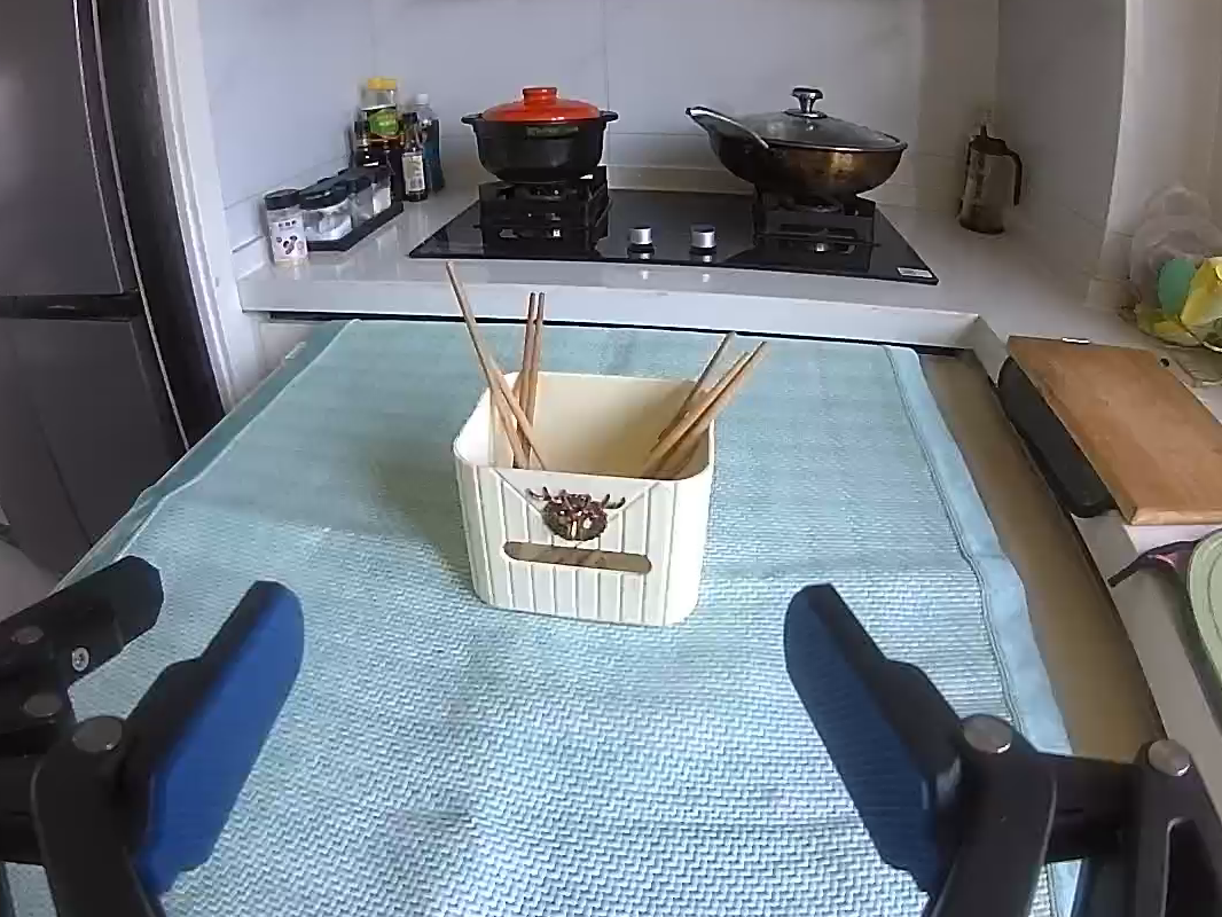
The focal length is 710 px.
Sweeping sideways from the photo's centre, which direction gets you to the edge without ever passing the wooden board @ [1102, 408], left or right?

left

Would rotating the camera to the right push the wooden board @ [1102, 408] further from the centre of view?

no

